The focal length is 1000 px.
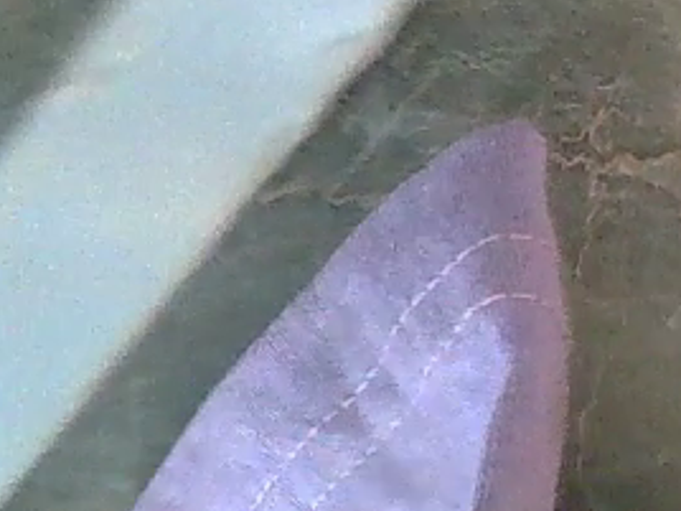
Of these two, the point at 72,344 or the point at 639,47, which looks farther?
the point at 72,344

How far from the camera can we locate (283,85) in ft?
0.426

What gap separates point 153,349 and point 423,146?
0.046 m

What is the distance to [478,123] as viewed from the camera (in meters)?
0.126

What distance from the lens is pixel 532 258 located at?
12.3 centimetres

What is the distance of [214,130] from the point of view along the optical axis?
0.133 m

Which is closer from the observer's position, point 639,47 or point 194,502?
point 639,47

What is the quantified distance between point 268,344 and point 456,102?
0.132 ft

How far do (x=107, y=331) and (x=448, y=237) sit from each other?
4.8 centimetres

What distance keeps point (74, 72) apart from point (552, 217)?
63 millimetres

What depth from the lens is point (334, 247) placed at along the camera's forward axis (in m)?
0.132

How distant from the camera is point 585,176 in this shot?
0.407 feet

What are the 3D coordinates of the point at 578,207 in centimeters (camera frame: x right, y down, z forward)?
(3.0, -0.6, 12.5)

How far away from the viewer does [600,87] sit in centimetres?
12.2

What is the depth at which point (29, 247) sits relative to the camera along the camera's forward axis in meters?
0.141

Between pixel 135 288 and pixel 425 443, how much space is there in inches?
1.72

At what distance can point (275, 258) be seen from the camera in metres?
0.134

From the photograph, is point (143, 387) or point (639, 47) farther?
point (143, 387)

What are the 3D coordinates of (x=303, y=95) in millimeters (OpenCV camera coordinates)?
(-4, -20, 130)

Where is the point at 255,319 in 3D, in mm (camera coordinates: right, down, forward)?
(-11, 8, 136)

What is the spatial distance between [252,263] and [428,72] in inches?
1.34
